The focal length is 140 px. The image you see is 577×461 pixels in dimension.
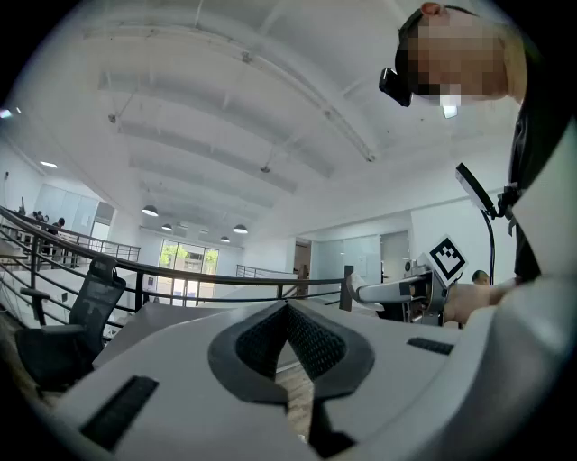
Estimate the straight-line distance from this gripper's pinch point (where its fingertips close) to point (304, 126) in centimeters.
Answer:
296.0

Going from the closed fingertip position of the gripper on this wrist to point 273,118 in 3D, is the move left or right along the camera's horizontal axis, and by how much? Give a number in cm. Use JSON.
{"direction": "left", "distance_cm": 31.4}

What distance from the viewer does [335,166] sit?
330.4cm

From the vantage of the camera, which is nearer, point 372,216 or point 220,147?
point 372,216

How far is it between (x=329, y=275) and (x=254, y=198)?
4.31 meters

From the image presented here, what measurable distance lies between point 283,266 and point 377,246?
3331 millimetres

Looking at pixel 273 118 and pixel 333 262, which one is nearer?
pixel 273 118

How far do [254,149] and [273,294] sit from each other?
369.3 cm

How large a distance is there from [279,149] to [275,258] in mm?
3921

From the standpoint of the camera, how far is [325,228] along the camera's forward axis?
3444 millimetres

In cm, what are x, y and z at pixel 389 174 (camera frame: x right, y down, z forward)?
(210.2, -121.2, 234.6)

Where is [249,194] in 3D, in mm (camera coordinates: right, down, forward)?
(-1587, -1480, 5200)

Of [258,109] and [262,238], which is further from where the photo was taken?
[262,238]

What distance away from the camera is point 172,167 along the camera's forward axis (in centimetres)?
356.1

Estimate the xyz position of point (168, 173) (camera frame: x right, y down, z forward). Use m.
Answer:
(-4.187, -2.039, 3.583)

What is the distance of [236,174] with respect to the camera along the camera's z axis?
4.06 meters

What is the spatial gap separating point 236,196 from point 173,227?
13.655 feet

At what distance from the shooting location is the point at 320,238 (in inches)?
216.32

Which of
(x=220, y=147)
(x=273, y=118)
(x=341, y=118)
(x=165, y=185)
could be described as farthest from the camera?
(x=165, y=185)

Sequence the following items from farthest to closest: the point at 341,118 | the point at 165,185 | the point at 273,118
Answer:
the point at 165,185
the point at 273,118
the point at 341,118

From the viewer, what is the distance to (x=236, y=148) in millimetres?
3061

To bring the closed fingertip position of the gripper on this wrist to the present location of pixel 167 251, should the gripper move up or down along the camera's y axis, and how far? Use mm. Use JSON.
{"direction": "down", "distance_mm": 958}

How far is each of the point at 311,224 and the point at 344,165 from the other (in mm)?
1844

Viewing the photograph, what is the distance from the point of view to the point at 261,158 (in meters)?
3.44

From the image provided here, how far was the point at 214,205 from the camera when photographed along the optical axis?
5.52 metres

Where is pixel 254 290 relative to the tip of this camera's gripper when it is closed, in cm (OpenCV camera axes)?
(-79.3, 128.0, 280.5)

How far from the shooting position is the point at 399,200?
2.14 m
